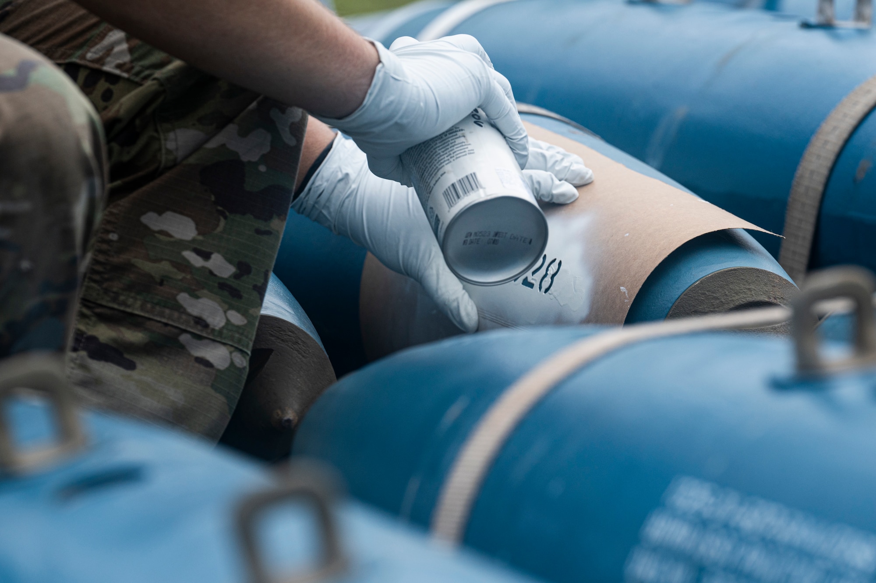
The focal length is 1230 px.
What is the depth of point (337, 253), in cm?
110.7
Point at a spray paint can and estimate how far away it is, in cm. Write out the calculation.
Position in the image: (478, 202)
Opposite edges: (445, 132), (513, 277)
Span in the image = sqrt((513 - 445)^2 + (277 - 132)^2) = 160 px
Physical span: about 10.6 cm
Depth = focal length * physical span / span in the image = 1230 * 10.6 / 160 = 81.5 cm
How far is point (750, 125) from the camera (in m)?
1.134
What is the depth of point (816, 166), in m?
1.072
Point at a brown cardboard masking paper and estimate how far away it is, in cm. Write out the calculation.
Position in the image: (569, 263)
Opposite edges: (362, 333), (709, 203)
Span in the image = sqrt((709 - 362)^2 + (333 - 203)^2) = 371 px
Physical span: about 27.9 cm
Depth = focal length * physical span / span in the image = 1230 * 27.9 / 371 = 92.5 cm
